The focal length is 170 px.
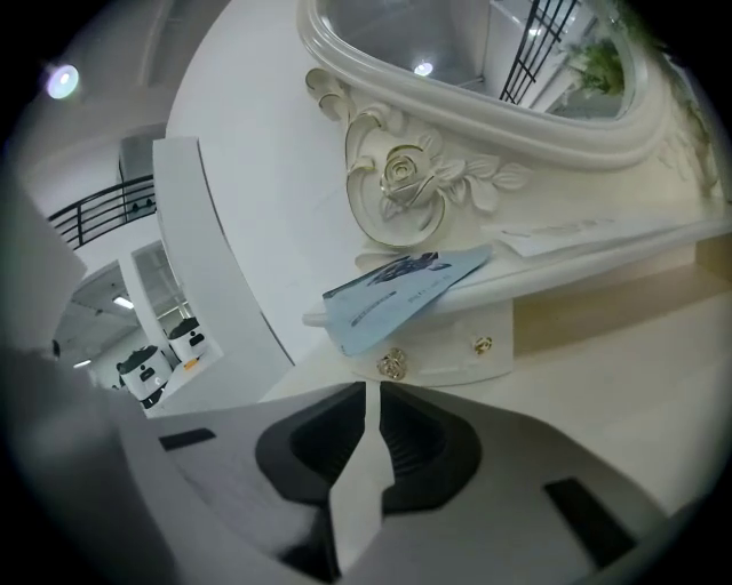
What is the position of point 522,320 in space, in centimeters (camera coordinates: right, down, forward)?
(17.1, 2.7, 15.5)

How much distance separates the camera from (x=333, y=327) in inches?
4.33

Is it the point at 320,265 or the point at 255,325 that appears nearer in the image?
the point at 320,265

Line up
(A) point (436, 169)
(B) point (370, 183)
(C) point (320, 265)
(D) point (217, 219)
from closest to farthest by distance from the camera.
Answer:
(A) point (436, 169), (B) point (370, 183), (C) point (320, 265), (D) point (217, 219)

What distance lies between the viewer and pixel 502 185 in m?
0.134

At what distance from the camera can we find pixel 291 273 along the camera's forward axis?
0.494 m

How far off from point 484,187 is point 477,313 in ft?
0.469

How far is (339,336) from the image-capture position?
0.319 feet

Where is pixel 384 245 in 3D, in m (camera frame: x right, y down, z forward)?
(0.020, -0.067, 0.220)

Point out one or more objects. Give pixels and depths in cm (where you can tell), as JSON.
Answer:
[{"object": "gold rose knob", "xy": [394, 363]}, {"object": "drawer", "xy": [447, 342], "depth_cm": 11.3}, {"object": "blue packet", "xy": [400, 290], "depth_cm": 10.6}]

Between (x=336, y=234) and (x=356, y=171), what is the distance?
17.0cm

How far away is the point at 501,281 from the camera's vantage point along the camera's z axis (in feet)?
0.238

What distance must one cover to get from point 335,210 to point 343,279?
15.2 centimetres

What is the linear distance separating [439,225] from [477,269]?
0.365ft

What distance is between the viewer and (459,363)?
115 millimetres

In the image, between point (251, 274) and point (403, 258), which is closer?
point (403, 258)

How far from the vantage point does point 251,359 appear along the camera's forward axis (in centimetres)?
66.9

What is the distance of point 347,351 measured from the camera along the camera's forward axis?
0.082 metres
